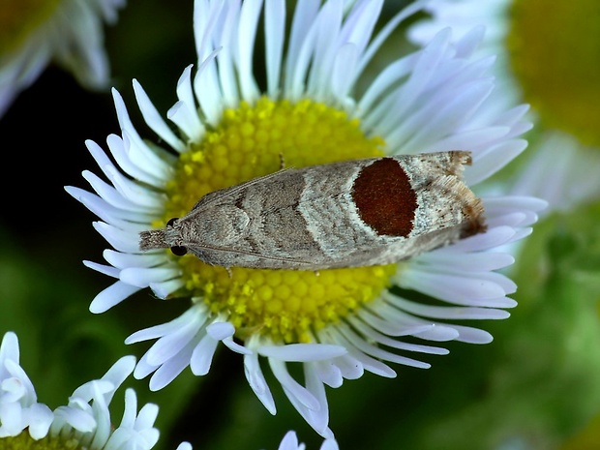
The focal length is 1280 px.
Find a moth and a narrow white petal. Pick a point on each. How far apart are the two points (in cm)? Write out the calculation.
Moth: at (331, 215), depth: about 4.0 cm
Narrow white petal: at (301, 351), depth: about 3.9 cm
Offset across the image: about 0.4 cm
Depth offset = 4.0 - 3.9 = 0.1 cm
Distance = sqrt(offset across the image^2 + depth offset^2) = sqrt(0.4^2 + 0.1^2) = 0.4 cm
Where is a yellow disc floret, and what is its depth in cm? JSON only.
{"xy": [259, 158], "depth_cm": 4.2}
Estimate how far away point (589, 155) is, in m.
0.054
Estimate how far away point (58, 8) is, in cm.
4.7
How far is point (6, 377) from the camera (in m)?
0.036
